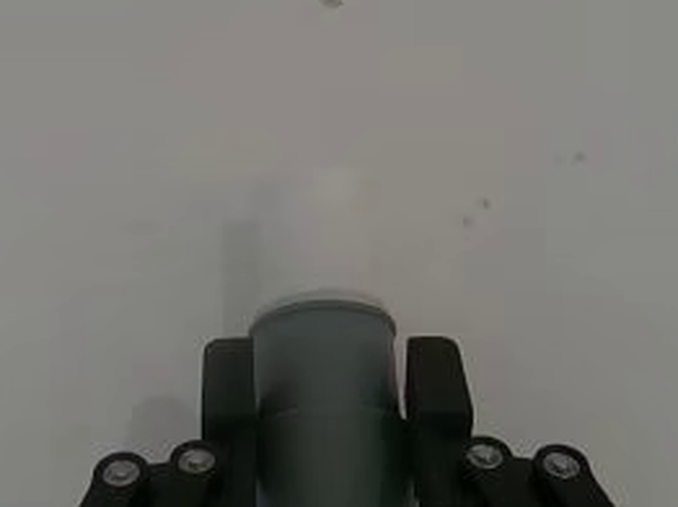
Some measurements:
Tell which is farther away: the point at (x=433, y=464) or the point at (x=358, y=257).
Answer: I think the point at (x=358, y=257).
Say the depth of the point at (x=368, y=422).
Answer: I'd estimate 6.3 inches.
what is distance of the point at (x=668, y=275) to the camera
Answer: Around 7.3 inches.
